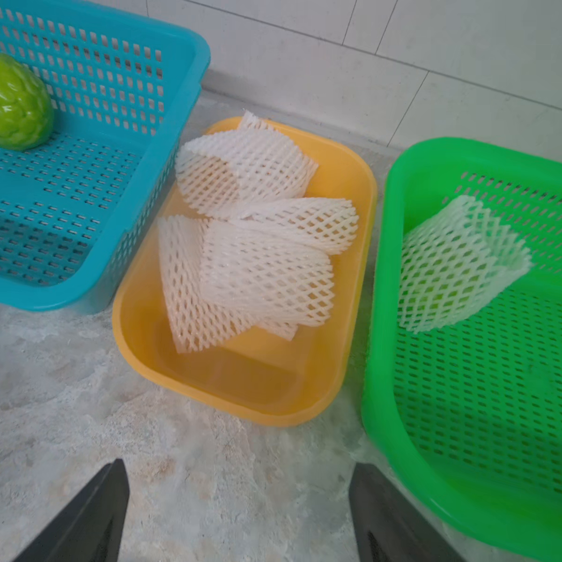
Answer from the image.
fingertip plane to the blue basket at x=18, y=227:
24.4 centimeters
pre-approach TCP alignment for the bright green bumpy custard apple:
left: 21.7 centimeters; up: 11.2 centimeters
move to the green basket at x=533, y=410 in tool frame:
right: 25.4 centimeters; down: 11.4 centimeters; forward: 14.1 centimeters
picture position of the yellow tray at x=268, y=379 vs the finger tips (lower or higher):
higher
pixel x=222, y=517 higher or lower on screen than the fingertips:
lower
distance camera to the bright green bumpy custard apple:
29.1 centimeters
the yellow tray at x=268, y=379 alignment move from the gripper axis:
right: 2.4 centimeters; down: 8.9 centimeters
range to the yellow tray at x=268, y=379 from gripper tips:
17.3 centimeters
